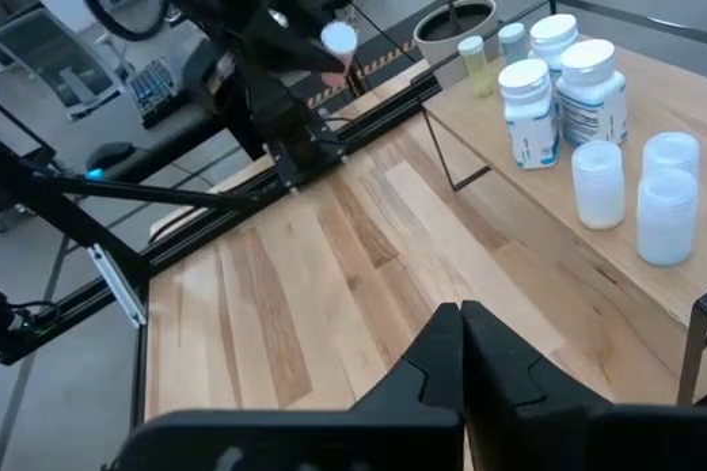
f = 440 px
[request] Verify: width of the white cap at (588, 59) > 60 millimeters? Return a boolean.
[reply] false
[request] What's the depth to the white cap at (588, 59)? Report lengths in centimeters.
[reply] Roughly 33.5 centimeters from the viewpoint.
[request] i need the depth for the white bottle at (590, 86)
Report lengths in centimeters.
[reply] 34.1 centimeters, roughly.
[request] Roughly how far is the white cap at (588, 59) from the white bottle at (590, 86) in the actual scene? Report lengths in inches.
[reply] They're about 0.8 inches apart.
